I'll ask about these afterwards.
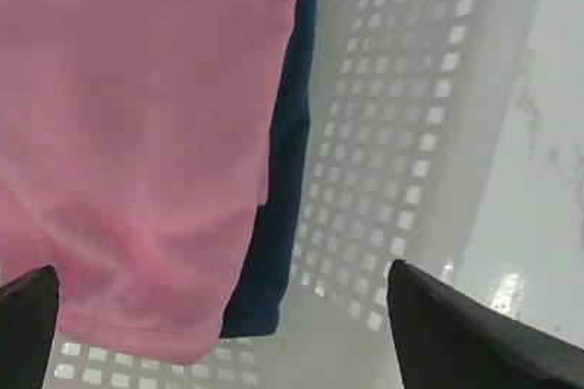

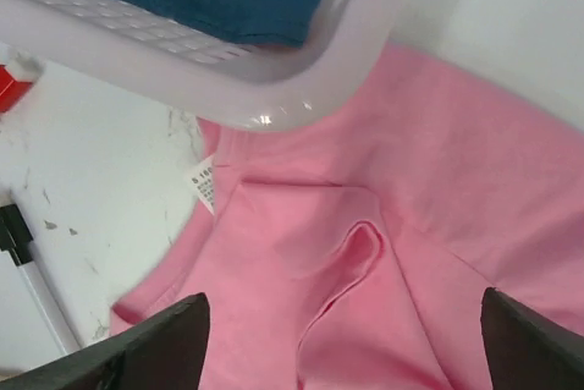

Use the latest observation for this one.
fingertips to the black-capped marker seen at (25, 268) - 21.9 centimeters
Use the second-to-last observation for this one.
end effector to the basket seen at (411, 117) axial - 9.0 centimeters
